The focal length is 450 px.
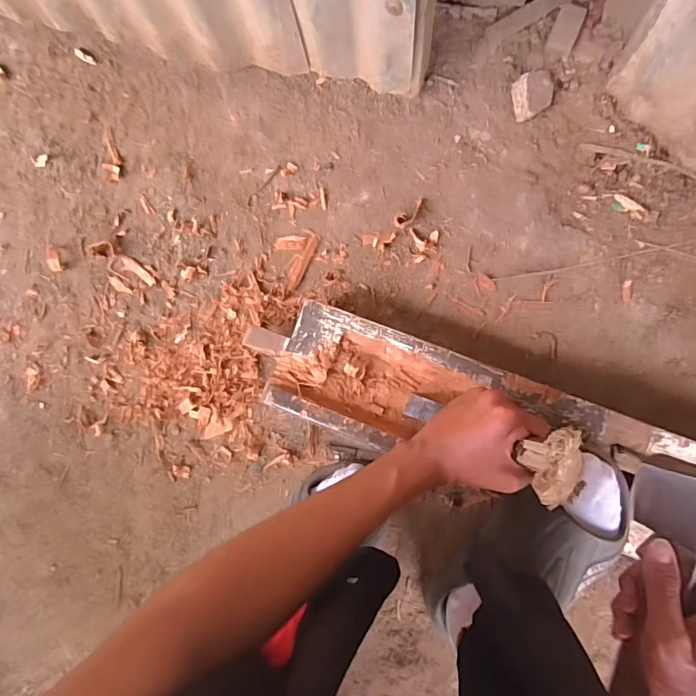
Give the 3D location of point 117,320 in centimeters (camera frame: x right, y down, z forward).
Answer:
(-31.4, -3.7, 61.2)

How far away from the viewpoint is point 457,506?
1.796 ft

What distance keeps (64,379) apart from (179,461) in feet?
0.654

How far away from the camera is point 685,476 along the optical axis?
1.050ft

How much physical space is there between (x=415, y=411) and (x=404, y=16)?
406mm

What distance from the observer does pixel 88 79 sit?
61.4 cm

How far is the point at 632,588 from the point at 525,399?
0.193 meters

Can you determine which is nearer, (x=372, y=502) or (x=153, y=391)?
(x=372, y=502)

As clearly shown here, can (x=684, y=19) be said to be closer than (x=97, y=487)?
Yes

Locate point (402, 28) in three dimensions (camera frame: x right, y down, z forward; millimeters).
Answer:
(55, -324, 457)

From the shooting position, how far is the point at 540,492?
364mm

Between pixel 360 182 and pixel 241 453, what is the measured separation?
0.384 m

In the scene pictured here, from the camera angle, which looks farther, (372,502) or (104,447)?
(104,447)

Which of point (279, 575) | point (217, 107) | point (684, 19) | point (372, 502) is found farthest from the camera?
point (217, 107)

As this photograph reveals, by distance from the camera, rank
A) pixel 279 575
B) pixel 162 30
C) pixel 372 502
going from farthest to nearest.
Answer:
pixel 162 30 → pixel 372 502 → pixel 279 575

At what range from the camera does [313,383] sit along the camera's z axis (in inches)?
21.03

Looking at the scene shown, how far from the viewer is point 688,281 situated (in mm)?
541

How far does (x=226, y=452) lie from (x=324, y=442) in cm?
13.1

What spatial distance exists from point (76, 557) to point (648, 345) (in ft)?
2.526

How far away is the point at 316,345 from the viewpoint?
1.708ft

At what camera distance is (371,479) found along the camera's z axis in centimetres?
39.8

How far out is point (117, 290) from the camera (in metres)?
0.613

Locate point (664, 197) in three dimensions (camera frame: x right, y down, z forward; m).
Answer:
(0.392, -0.186, 0.559)
